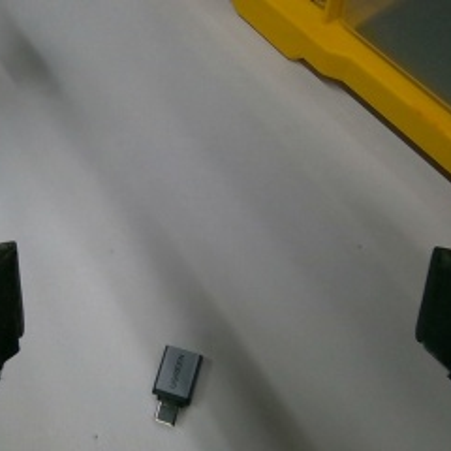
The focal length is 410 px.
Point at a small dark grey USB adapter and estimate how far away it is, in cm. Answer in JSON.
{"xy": [179, 367], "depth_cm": 15.0}
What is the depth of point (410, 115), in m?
0.17
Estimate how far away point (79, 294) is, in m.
0.18
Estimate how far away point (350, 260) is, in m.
0.17
